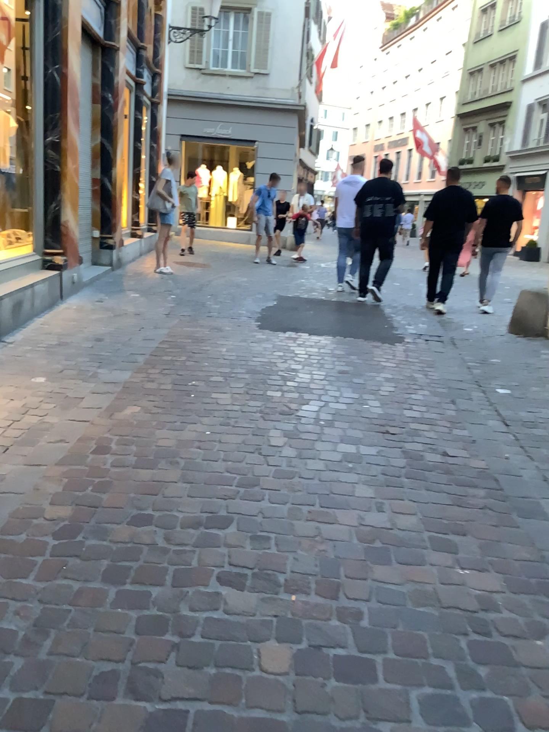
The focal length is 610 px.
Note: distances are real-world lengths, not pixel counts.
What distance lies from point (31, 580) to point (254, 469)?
1103mm

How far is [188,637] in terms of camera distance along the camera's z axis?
5.54ft

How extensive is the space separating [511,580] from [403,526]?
0.43 m

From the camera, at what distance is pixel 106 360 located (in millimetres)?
4309

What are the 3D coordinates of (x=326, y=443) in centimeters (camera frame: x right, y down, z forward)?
(27, 43, 310)

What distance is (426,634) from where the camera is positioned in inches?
69.5

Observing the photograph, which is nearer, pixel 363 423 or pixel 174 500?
pixel 174 500

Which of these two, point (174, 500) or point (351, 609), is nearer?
point (351, 609)

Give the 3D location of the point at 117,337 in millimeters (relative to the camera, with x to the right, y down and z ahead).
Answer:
(-1266, -167, 4957)

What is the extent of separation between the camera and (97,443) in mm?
2945

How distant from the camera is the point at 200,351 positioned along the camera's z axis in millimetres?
4664

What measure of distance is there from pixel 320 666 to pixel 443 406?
8.16ft

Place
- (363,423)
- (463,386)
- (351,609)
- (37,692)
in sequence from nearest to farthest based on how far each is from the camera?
1. (37,692)
2. (351,609)
3. (363,423)
4. (463,386)

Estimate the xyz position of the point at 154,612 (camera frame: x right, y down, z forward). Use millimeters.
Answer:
(-348, 743, 1788)

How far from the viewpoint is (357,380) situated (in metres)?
4.21

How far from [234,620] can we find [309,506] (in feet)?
2.47

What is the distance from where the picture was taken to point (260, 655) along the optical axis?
164 cm

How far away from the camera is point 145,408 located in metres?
3.43

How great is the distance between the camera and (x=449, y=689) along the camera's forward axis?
1573 mm

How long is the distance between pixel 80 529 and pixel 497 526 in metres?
1.61

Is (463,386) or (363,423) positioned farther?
(463,386)

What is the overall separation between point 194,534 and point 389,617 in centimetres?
74

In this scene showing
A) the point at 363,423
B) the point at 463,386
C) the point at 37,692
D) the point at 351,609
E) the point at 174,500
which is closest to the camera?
the point at 37,692
